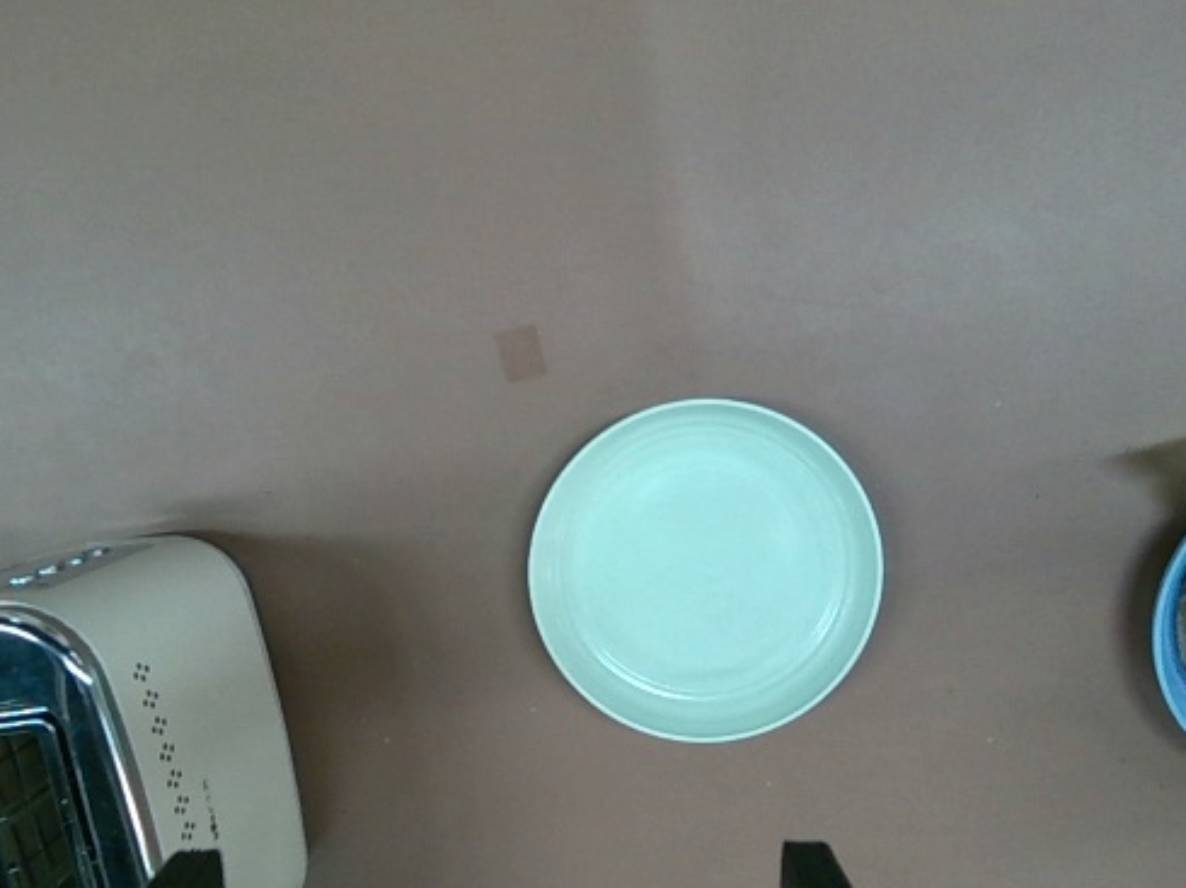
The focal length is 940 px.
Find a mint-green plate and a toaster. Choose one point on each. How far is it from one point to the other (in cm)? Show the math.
Mint-green plate: at (703, 550), depth ≈ 54.4 cm
Toaster: at (85, 705), depth ≈ 39.2 cm
Gap across the image ≈ 28.7 cm
Depth gap = 54.4 - 39.2 = 15.2 cm
Total distance = √(gap across the image² + depth gap²) = √(28.7² + 15.2²) = 32.5 cm
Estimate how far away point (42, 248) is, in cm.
54.0
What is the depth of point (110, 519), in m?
0.566
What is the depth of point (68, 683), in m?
0.390
